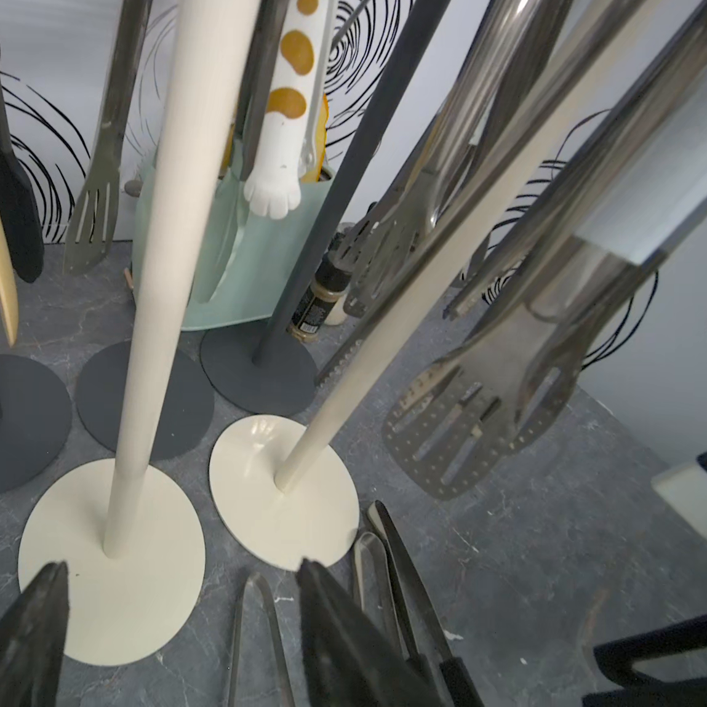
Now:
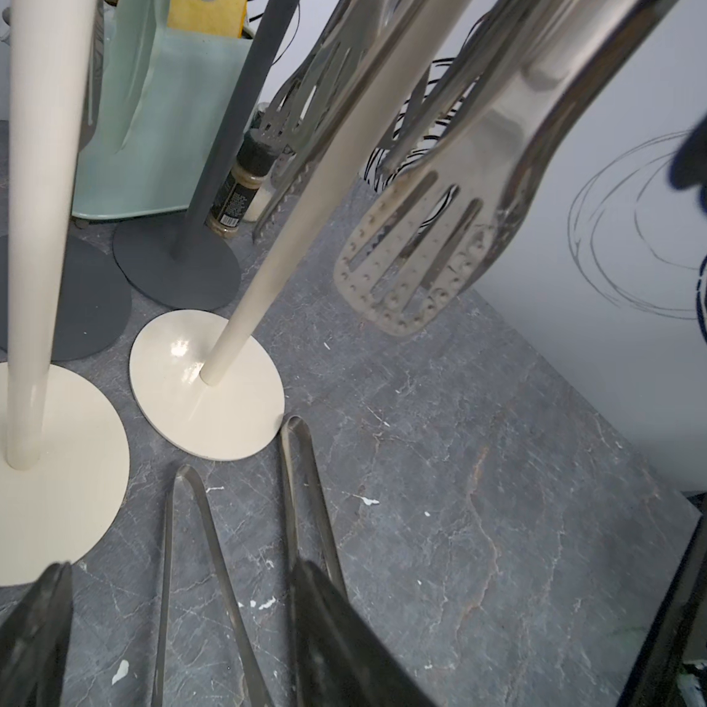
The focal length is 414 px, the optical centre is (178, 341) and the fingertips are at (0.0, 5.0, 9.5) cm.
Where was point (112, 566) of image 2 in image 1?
[184, 662]
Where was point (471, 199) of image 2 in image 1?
[492, 395]
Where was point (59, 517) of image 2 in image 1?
[141, 607]
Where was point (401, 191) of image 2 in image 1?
[435, 374]
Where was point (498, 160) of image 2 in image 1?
[511, 369]
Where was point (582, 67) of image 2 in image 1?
[571, 310]
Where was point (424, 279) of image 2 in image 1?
[457, 453]
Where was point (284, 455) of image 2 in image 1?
[356, 573]
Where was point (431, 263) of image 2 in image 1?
[464, 441]
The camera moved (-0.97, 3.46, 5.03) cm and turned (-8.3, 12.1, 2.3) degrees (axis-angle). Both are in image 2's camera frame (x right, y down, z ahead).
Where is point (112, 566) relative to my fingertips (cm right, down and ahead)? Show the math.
Same point in image 1: (184, 662)
Lens distortion: small, but non-square pixels can throw off triangulation
Depth by eye ≈ 25.1 cm
Right of the camera ≈ -4.0 cm
Down from the camera ≈ 12.8 cm
From the fingertips = (right, down, depth) - fingertips = (-4.0, 12.8, 25.1) - (0.0, 5.0, 9.5) = (-4.0, 7.8, 15.6) cm
If I closed now, would that point be between the fingertips? no
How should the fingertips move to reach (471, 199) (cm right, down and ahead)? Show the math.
Same point in image 1: (492, 395)
Lens distortion: small, but non-square pixels can throw off triangulation
Depth by eye ≈ 13.7 cm
Right of the camera ≈ 9.7 cm
Down from the camera ≈ -4.5 cm
From the fingertips = (right, down, depth) - fingertips = (9.7, -4.5, 13.7) - (0.0, 5.0, 9.5) = (9.7, -9.5, 4.2) cm
If I closed now, would that point be between the fingertips? no
